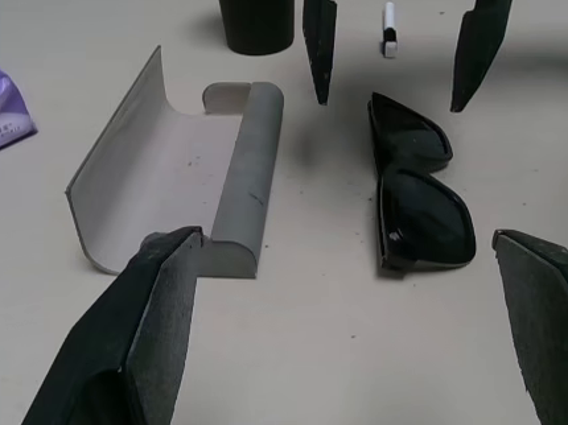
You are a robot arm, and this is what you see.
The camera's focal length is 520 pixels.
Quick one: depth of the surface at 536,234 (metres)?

0.261

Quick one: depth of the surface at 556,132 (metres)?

0.325

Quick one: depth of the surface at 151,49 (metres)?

0.456

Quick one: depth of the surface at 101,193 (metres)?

0.260

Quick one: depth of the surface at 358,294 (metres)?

0.241

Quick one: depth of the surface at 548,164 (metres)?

0.302

